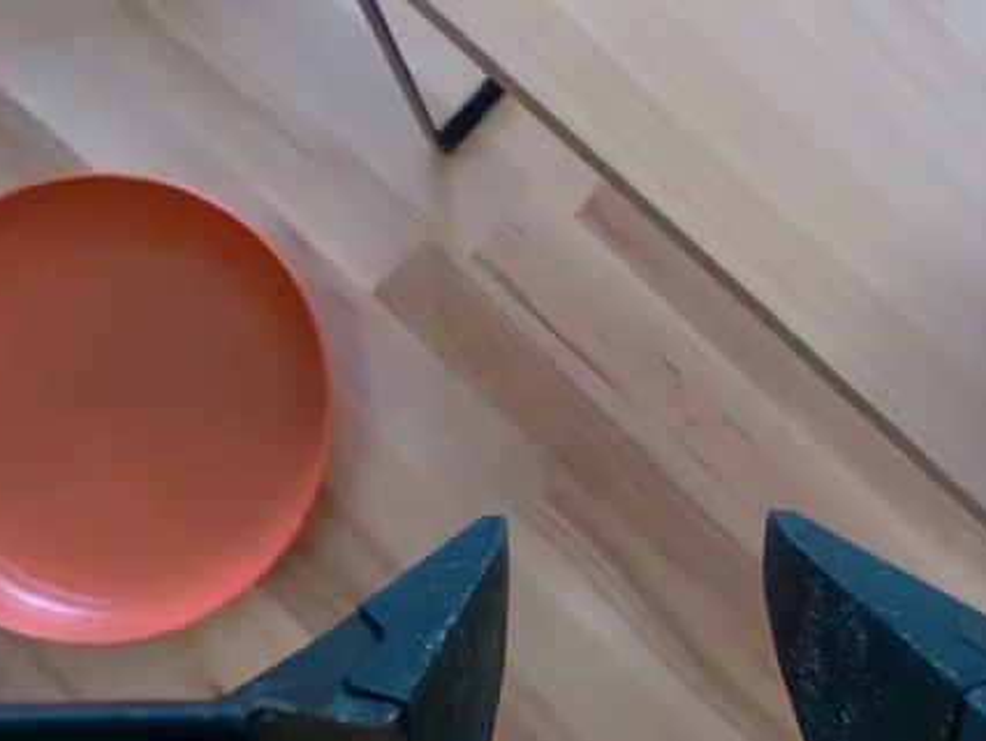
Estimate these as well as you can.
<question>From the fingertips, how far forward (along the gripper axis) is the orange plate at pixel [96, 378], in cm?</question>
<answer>Estimated 22.5 centimetres.</answer>
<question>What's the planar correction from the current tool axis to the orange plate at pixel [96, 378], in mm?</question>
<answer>Move the gripper 226 millimetres left and 47 millimetres down.</answer>
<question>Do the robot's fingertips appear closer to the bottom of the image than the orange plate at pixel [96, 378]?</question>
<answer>Yes.</answer>
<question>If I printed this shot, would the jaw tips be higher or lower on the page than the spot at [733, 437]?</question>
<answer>The jaw tips are lower in the shot.</answer>
